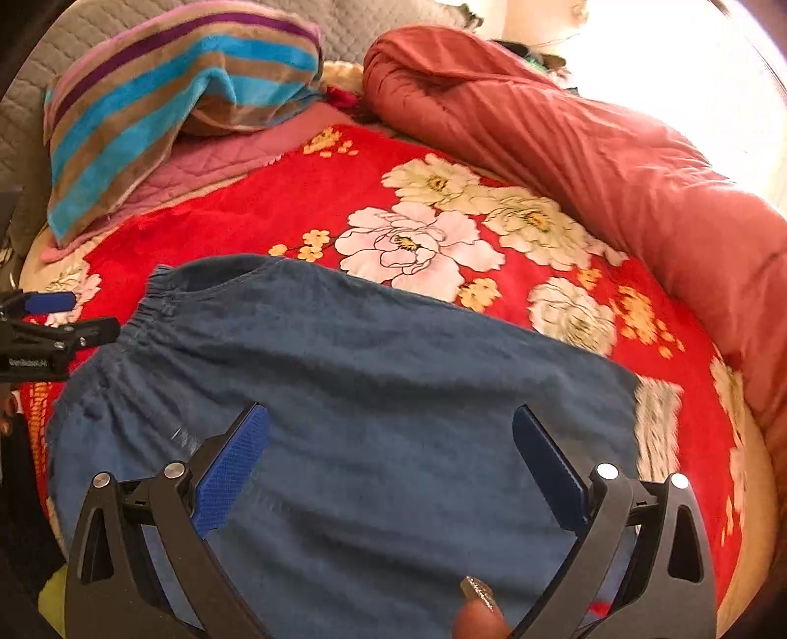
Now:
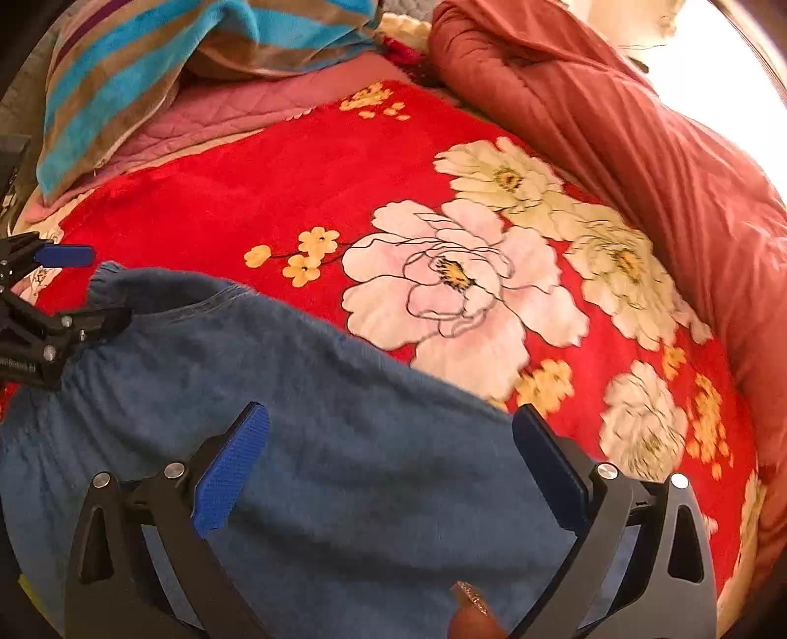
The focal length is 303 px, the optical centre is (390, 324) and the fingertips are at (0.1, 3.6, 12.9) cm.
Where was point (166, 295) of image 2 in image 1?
[225, 270]
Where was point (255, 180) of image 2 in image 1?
[256, 208]
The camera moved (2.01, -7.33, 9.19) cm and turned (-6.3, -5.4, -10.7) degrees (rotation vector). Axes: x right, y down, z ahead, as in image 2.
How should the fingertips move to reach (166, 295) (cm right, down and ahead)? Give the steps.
In image 1: (225, 270)
Lens distortion: too large to triangulate
Depth by eye ≈ 12.9 cm
Right of the camera ≈ -12.0 cm
Down from the camera ≈ -1.6 cm
Offset = (right, down, depth) - fingertips = (-12.0, -1.6, 12.9) - (0.1, 3.6, 12.9) = (-12.1, -5.2, 0.0) cm
Is that point where the fingertips would close? no
